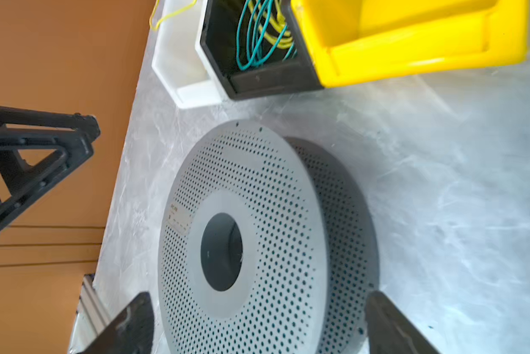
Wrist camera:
Someone directly behind the camera, looking where it looks, wants to face the white bin located at (182, 67). Should they turn left or right?
Options: right | left

left

The white bin located at (182, 67) would end up on which side, right or left, if the picture were turned through 180°?
Options: left | right

right

